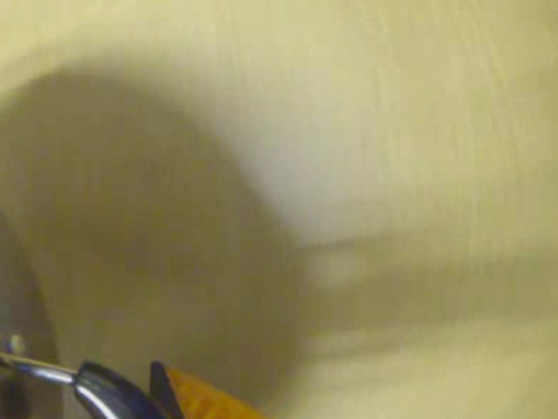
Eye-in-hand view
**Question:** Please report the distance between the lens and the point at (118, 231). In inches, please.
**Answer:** 9.3 in

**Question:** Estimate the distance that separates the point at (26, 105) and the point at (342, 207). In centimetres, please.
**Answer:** 20.0 cm

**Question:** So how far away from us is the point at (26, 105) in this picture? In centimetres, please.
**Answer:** 24.6 cm

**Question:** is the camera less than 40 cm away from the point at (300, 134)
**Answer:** yes

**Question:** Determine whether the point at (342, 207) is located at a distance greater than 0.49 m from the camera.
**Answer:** no

